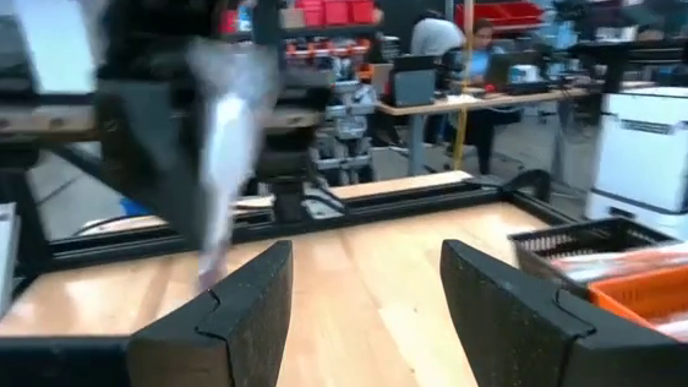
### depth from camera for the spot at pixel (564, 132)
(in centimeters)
279.6

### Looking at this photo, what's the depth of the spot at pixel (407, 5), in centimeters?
457.3

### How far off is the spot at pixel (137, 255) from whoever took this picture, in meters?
0.558

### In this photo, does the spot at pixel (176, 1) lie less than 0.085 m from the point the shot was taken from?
no

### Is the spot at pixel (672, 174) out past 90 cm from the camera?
yes

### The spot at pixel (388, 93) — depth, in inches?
89.7

